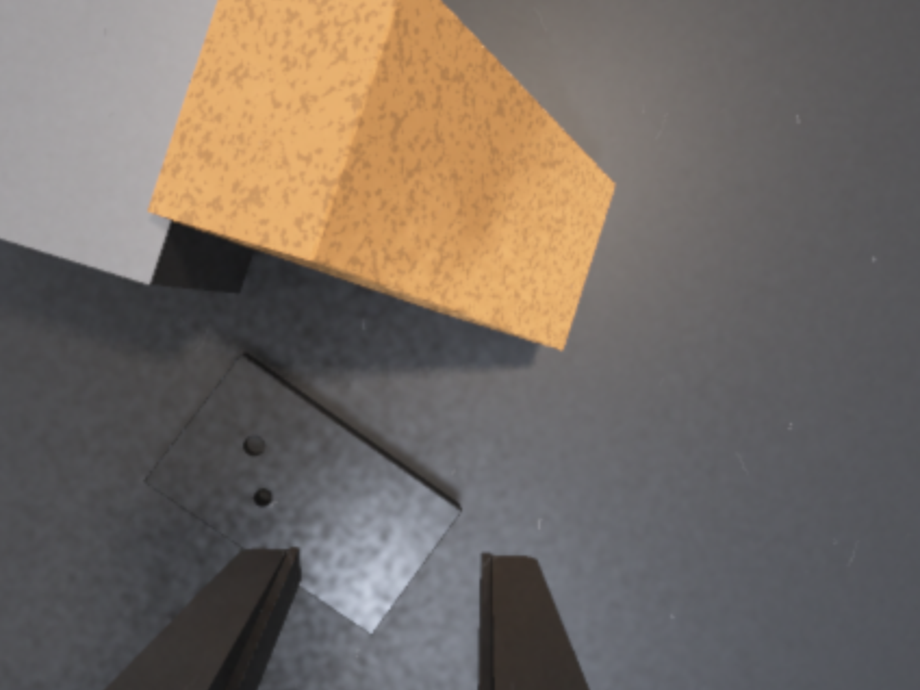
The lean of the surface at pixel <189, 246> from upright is 0°.
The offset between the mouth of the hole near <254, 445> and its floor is 6 mm.
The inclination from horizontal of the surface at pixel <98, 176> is 0°.
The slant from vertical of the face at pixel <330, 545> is 90°.
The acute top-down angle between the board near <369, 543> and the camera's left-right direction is 37°.
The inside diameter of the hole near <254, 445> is 7 mm.
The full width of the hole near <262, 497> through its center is 6 mm.
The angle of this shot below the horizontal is 85°.
